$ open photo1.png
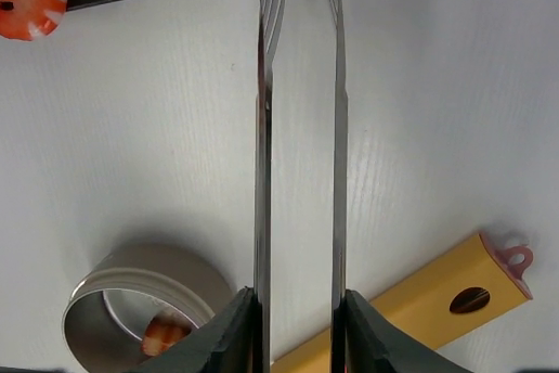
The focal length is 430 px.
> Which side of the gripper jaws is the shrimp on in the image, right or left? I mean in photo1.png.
left
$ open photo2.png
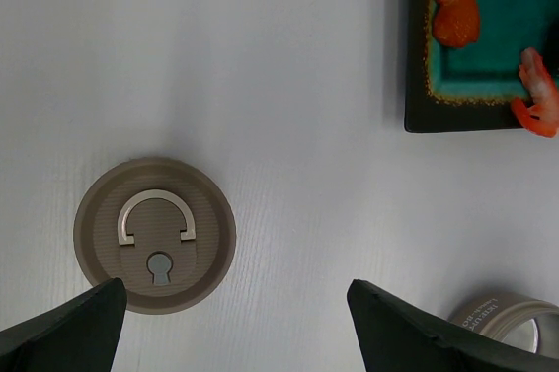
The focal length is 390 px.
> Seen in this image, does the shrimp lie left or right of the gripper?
right
